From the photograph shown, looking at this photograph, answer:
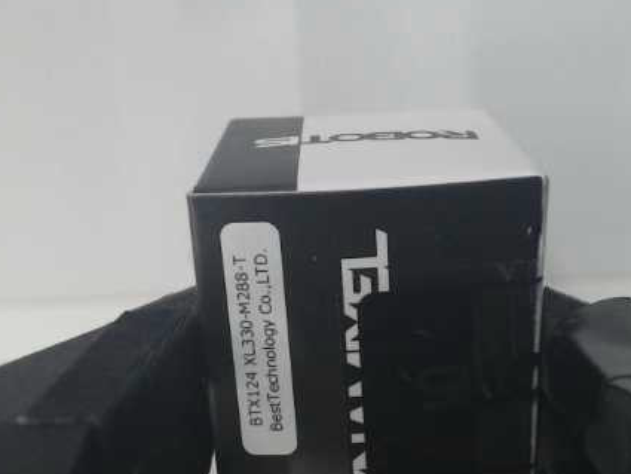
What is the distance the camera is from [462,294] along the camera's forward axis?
4.97 inches

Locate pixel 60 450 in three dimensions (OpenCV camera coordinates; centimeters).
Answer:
(-2.3, 1.9, 8.5)

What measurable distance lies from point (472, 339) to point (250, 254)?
0.032 m

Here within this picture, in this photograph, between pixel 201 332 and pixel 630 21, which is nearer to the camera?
pixel 201 332

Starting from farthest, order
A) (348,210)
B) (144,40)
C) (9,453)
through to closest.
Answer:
(144,40)
(348,210)
(9,453)

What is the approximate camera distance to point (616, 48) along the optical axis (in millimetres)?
197

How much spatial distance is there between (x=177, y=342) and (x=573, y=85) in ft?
0.369

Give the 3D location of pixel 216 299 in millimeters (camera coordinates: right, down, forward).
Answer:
(-13, 8, 128)

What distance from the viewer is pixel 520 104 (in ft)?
0.657

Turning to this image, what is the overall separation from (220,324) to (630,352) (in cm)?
5.3

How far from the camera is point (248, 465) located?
136mm

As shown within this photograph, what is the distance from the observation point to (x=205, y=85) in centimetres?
19.8

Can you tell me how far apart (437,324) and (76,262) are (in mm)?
107

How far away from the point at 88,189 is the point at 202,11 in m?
0.044

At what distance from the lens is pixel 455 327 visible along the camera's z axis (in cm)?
12.8

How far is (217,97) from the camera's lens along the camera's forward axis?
19.9 centimetres

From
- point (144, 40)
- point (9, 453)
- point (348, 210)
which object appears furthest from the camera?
point (144, 40)

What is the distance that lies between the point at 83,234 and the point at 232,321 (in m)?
0.089

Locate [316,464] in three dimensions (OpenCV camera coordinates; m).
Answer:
(0.000, 0.032, 0.135)

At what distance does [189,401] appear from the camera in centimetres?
13.7

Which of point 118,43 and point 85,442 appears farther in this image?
point 118,43

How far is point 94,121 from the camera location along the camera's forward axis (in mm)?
201

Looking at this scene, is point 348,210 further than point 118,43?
No
